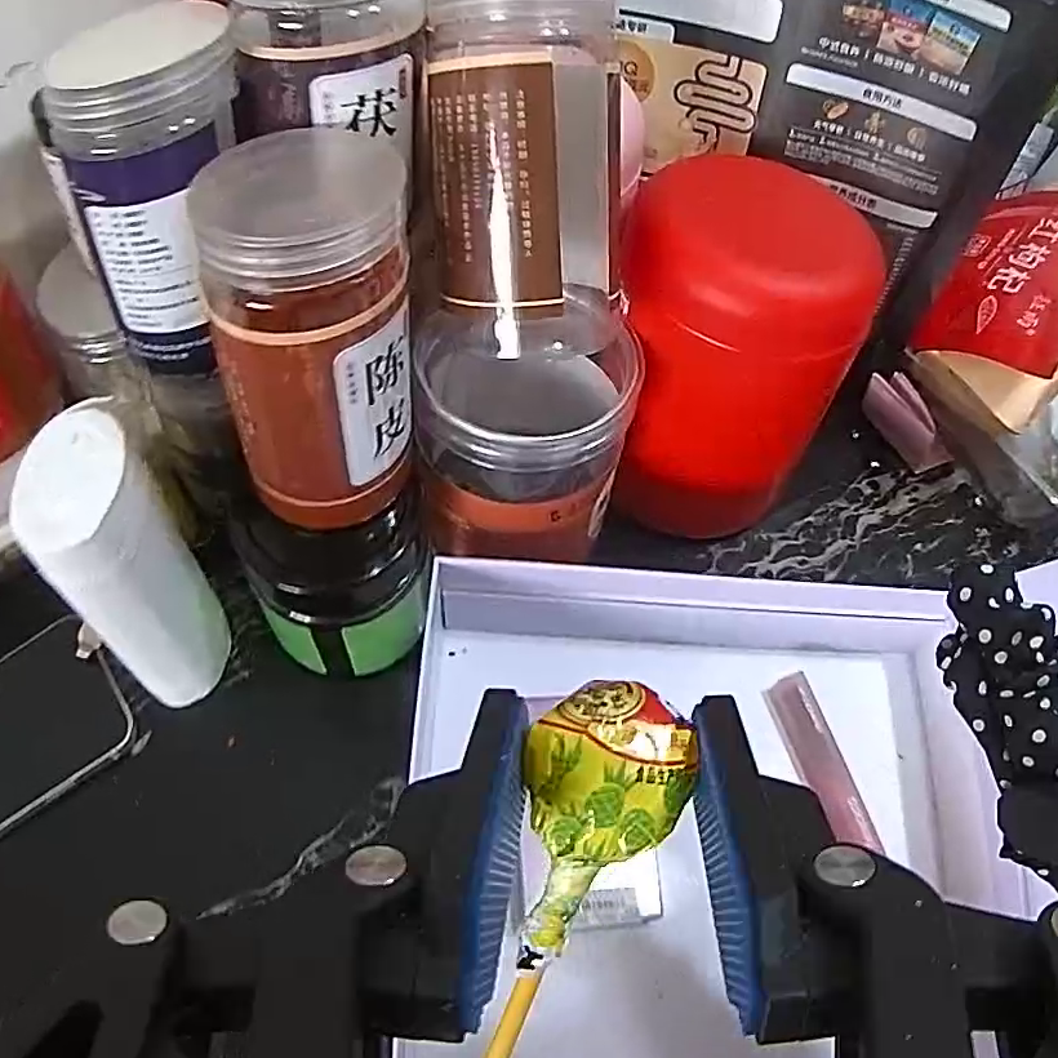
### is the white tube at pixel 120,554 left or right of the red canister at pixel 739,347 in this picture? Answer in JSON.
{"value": "left"}

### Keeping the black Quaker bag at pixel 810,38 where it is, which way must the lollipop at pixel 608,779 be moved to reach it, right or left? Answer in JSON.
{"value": "right"}

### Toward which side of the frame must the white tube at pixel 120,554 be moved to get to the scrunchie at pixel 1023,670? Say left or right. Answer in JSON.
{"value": "right"}

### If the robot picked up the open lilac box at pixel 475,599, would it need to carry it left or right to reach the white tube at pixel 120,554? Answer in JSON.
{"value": "left"}

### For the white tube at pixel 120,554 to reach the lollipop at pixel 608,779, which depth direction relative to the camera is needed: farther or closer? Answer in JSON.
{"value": "closer"}

